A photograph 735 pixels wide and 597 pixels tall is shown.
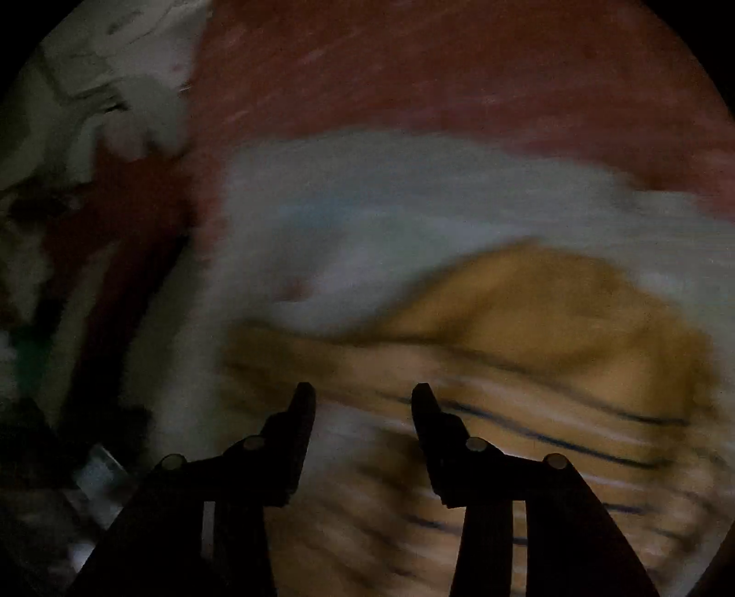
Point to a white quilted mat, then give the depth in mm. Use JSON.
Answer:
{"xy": [413, 207], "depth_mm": 294}

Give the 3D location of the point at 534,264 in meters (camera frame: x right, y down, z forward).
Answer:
(0.160, -0.048, 0.228)

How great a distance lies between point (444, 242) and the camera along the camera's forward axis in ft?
0.940

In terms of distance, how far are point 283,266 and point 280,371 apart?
5.66 inches

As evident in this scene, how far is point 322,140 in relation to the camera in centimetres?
30.2

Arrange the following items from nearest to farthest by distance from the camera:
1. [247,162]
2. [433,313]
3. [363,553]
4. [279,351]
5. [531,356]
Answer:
[363,553], [531,356], [433,313], [279,351], [247,162]

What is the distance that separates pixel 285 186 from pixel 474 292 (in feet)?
0.927

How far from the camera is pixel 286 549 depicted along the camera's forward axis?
16.1cm

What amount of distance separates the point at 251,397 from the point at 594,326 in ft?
1.084

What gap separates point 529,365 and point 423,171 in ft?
0.724

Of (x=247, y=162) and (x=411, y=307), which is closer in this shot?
(x=411, y=307)

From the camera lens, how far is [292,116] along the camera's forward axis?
0.298 m

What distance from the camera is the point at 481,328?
211mm

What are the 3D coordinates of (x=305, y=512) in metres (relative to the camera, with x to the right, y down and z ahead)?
(-0.044, 0.150, 0.176)

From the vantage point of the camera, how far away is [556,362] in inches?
7.28

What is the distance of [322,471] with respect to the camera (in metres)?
0.198

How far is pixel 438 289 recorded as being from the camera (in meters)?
0.248
